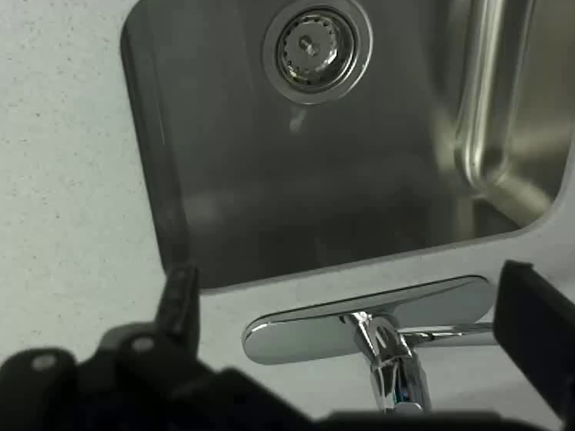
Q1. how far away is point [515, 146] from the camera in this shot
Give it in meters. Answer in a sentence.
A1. Along the camera's viewing axis, point [515, 146] is 0.579 m out.

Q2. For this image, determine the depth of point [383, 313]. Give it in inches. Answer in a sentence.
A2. In camera coordinates, point [383, 313] has a depth of 22.1 in.

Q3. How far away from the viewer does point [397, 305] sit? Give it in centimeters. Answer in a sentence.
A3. Point [397, 305] appears at a camera distance of 56.1 cm.

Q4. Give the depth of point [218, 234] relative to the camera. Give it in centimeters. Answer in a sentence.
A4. Point [218, 234] lies at roughly 50.5 cm from the camera.

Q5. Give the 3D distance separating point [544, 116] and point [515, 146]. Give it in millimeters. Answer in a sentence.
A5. The distance separating point [544, 116] and point [515, 146] is roughly 44 mm.

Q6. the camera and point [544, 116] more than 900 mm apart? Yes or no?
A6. No

